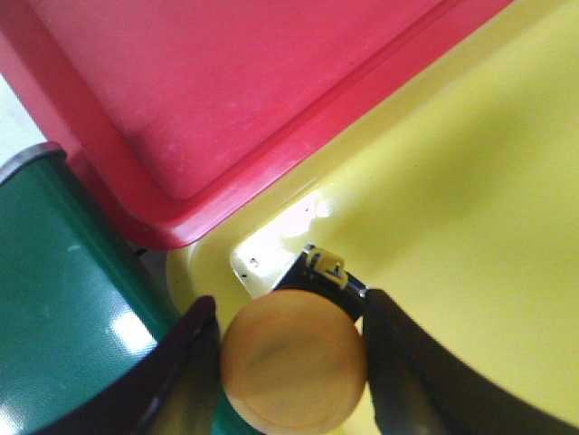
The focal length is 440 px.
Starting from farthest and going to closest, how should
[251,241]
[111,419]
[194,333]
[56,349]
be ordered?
[251,241] > [56,349] > [194,333] > [111,419]

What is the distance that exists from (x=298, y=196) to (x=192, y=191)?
5.9 centimetres

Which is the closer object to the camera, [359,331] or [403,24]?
[359,331]

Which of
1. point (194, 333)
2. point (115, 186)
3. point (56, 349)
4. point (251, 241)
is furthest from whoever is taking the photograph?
point (251, 241)

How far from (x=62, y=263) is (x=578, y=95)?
0.811ft

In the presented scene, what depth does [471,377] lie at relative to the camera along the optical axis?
0.07 metres

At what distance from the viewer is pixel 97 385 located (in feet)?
0.62

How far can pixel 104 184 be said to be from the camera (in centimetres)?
22.1

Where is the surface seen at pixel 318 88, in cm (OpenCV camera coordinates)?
(1.7, -6.2, 23.3)

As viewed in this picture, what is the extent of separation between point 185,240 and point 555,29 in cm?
20.5

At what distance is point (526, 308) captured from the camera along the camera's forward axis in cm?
22.4

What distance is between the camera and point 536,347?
8.81 inches

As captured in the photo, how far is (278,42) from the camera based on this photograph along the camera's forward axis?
23.6 centimetres

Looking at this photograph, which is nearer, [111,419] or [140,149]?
[111,419]

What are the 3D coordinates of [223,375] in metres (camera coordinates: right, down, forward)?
(-0.011, 0.029, 0.078)

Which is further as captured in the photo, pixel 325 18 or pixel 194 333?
pixel 325 18

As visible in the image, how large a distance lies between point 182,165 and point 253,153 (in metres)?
0.04

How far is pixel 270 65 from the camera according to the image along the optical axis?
0.24 meters

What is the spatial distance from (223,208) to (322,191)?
0.181 feet

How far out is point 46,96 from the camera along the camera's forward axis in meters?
0.23

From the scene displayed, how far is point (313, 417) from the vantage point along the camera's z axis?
9.9cm

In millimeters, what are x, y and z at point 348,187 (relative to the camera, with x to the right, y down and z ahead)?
(33, -10, 235)

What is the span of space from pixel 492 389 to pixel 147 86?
0.23 metres
